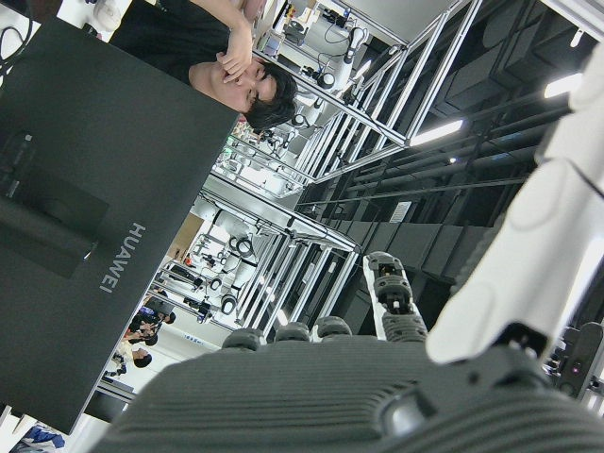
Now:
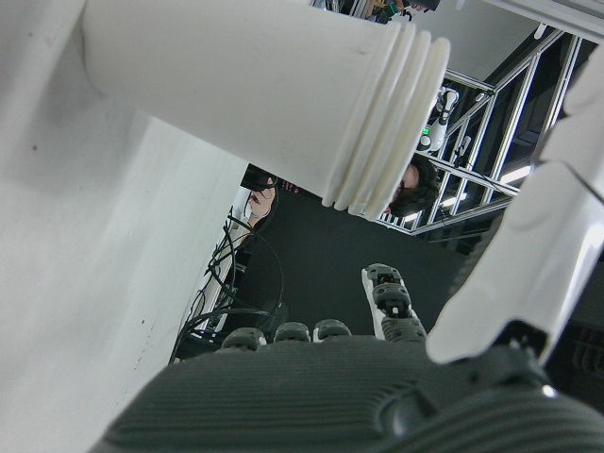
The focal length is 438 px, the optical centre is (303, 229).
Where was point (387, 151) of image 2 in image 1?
out of view
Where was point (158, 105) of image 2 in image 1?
out of view
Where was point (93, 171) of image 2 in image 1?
out of view
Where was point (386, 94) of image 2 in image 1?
out of view
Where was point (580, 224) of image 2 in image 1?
moved
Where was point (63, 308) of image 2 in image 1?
out of view
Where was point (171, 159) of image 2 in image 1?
out of view
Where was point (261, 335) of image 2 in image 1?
on the gripper
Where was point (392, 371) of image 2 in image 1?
on the gripper
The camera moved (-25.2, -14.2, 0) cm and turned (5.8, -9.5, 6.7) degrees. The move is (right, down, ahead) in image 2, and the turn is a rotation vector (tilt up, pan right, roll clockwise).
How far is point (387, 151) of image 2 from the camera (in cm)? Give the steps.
In image 1: out of view, so can't triangulate
Depth: about 14.8 cm
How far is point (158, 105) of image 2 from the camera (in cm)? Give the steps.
In image 1: out of view, so can't triangulate
Depth: about 17.3 cm
